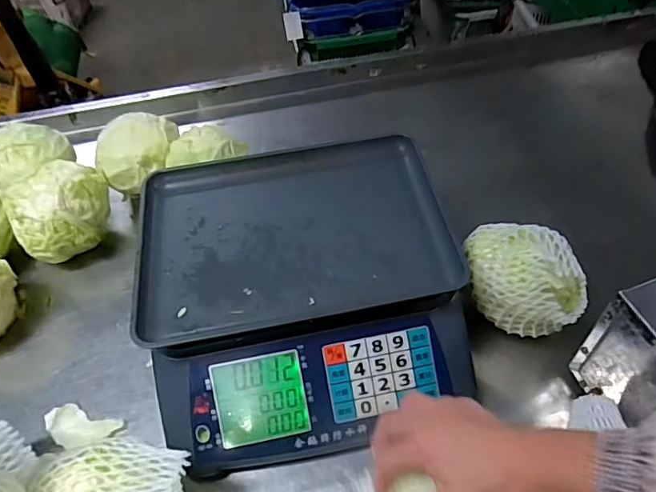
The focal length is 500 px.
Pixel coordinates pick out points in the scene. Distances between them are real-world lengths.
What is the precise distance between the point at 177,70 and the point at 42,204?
1689 mm

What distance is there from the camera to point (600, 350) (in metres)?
0.475

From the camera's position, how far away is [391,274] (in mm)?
519

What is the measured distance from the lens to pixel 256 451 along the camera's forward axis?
20.05 inches

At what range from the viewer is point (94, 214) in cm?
68.2

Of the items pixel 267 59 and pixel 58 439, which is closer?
pixel 58 439

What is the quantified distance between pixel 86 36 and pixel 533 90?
7.511 feet

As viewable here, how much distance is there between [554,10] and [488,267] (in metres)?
1.095

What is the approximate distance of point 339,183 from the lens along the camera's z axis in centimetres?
60.0

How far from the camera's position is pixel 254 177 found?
611mm

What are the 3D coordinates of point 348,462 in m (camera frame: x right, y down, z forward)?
(0.022, 0.223, 0.512)

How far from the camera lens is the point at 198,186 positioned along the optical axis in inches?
23.72

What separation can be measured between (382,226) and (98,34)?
7.771 ft

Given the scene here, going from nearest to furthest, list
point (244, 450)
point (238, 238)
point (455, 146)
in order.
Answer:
point (244, 450) → point (238, 238) → point (455, 146)

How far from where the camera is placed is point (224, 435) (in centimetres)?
50.1

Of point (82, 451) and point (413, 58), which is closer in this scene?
point (82, 451)

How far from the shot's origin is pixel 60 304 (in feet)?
2.207

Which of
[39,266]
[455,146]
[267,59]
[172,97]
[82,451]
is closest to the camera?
[82,451]

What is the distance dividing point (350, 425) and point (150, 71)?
203.9 centimetres

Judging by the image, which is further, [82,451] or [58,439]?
[58,439]

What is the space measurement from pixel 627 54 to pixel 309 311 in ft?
2.633

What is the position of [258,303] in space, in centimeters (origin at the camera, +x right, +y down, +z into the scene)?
(-6.8, 5.8, 51.0)

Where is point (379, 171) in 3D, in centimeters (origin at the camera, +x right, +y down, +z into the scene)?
(6.3, -8.9, 60.0)
